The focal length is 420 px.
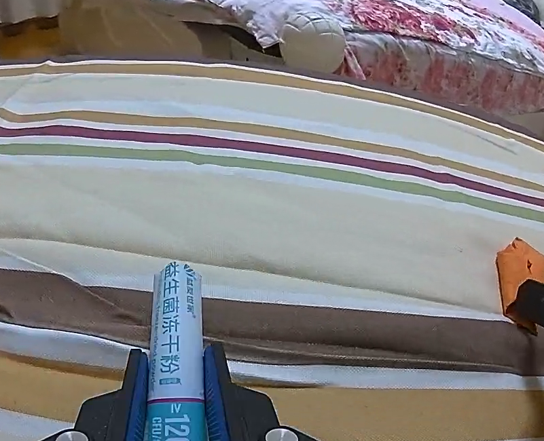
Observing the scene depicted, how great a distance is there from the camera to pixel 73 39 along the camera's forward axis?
1703 mm

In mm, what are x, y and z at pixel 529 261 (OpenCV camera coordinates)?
(144, 18, 198)

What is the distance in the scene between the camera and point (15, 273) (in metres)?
0.143

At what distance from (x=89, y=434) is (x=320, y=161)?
0.209 m

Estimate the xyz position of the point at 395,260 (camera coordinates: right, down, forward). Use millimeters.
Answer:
(61, 18, 196)

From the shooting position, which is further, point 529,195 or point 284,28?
point 284,28

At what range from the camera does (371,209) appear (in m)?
0.222

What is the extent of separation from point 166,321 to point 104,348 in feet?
0.109

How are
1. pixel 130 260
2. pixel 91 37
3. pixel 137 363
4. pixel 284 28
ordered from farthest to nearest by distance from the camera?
pixel 91 37, pixel 284 28, pixel 130 260, pixel 137 363

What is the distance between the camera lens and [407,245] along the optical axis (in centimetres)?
20.7

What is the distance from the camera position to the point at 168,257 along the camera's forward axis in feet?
0.551

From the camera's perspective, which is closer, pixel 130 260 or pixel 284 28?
pixel 130 260

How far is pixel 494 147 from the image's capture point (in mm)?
334

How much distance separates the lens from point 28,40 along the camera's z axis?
6.805ft

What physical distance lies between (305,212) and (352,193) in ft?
0.121

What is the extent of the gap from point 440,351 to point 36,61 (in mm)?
373

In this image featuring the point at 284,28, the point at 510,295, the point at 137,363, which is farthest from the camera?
the point at 284,28

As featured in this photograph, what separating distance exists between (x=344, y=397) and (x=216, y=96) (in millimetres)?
226

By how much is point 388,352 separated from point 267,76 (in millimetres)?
254

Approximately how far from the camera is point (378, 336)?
0.525 feet

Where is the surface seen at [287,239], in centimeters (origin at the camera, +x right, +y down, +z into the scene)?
(0.7, 0.9, 19.1)

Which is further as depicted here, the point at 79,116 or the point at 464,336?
the point at 79,116

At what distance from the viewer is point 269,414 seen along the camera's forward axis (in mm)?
85
